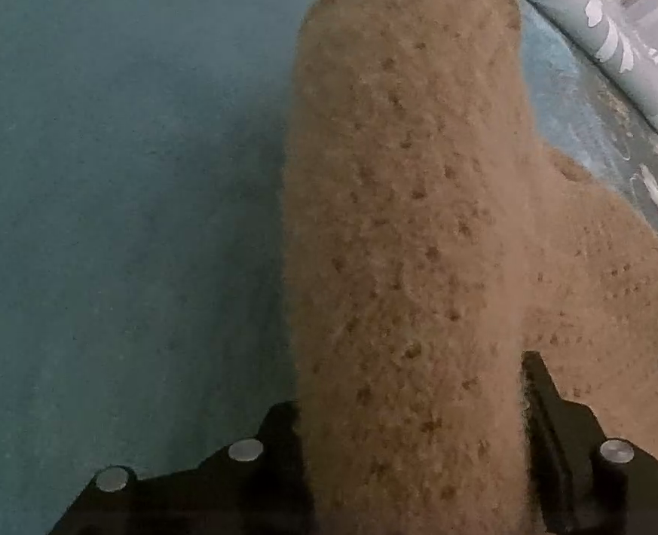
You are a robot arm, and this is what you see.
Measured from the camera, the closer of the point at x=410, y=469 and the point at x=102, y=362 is the point at x=410, y=469.
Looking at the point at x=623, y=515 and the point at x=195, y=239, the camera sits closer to the point at x=623, y=515.
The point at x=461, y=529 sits three inches from the camera.
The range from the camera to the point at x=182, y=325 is five inches.
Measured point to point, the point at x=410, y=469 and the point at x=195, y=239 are three inches apart.
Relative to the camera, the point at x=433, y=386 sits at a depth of three inches.
